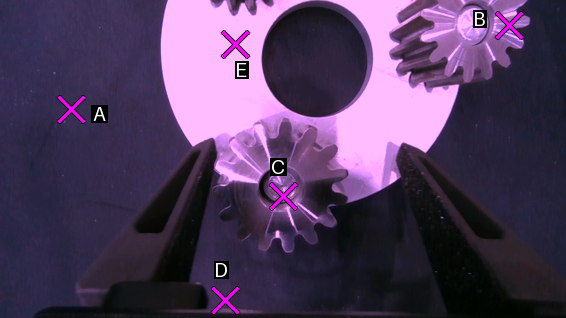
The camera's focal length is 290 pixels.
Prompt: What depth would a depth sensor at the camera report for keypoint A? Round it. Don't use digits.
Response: Five inches

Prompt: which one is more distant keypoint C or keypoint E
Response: Keypoint E

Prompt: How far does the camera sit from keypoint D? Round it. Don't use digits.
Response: Six inches

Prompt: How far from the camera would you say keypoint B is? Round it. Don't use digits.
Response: Four inches

